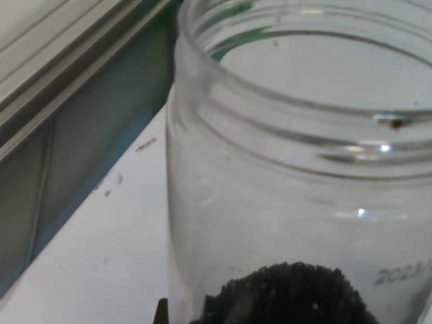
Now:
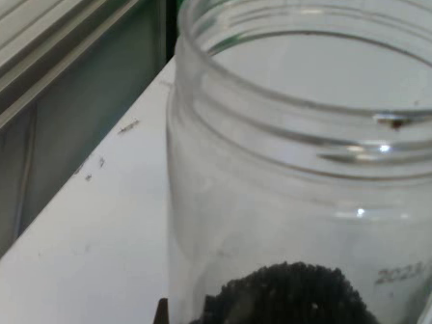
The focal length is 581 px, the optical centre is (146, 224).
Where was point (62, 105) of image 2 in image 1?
[78, 121]
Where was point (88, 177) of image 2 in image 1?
[107, 194]
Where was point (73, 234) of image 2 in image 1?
[93, 248]
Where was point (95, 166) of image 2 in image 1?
[114, 183]
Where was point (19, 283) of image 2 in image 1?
[42, 294]
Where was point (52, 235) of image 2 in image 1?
[73, 249]
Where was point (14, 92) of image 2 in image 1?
[35, 110]
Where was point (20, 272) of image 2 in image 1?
[43, 284]
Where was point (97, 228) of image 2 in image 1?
[115, 242]
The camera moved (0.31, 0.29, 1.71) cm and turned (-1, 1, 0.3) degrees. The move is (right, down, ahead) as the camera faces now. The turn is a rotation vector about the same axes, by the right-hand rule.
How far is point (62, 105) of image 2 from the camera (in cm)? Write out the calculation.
In image 1: (78, 121)
Lens distortion: small
Corrected for the turn = (78, 121) rotated by (1, -1, -0.3) degrees = (67, 111)
Shift in y = 111 − 105 = 6 px, too small to triangulate
Depth by eye ≈ 67.7 cm
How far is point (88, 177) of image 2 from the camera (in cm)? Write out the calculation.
In image 1: (107, 194)
Lens distortion: small
Corrected for the turn = (107, 194) rotated by (1, -1, -0.3) degrees = (97, 184)
Shift in x = 97 − 88 = 9 px, too small to triangulate
Depth by eye ≈ 35.0 cm
